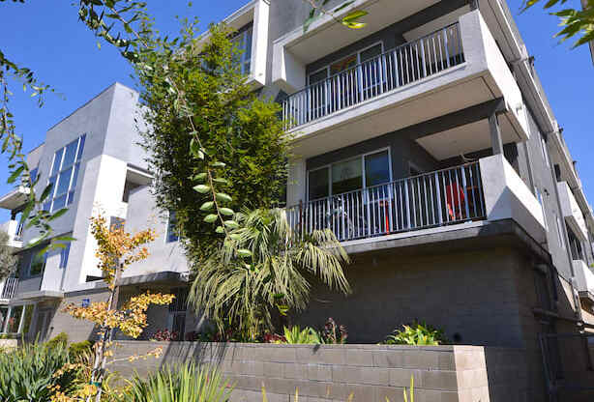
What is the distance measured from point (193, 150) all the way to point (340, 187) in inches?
370

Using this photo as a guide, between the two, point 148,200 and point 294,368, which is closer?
point 294,368

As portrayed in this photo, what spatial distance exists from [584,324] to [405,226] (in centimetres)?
591

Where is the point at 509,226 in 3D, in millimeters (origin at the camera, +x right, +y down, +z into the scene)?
(3794, 458, 7168)

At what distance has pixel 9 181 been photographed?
1.87m

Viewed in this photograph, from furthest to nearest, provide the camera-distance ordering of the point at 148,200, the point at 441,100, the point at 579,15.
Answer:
the point at 148,200, the point at 441,100, the point at 579,15

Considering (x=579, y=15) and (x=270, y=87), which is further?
(x=270, y=87)

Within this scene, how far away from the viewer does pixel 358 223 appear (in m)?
9.66

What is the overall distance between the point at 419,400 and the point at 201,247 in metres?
5.82

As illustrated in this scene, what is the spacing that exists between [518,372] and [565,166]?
14969mm

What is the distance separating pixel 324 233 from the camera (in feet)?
27.8

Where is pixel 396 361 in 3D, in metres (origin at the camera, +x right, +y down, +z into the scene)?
(1.37, 2.23, 5.56)

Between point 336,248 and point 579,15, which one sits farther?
point 336,248

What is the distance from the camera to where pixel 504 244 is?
7.85m

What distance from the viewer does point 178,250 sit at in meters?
14.2

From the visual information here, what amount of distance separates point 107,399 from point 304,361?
3.16 meters

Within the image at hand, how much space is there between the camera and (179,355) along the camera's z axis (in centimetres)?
814

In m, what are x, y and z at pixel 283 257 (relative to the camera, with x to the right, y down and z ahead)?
(-0.26, 1.11, 7.87)

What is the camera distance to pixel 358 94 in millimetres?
11391

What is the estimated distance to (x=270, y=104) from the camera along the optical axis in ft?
33.9

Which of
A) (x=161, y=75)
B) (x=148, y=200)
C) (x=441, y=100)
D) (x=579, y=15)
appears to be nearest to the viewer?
(x=579, y=15)

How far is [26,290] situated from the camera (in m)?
23.0

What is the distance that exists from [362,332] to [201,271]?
3.97 meters
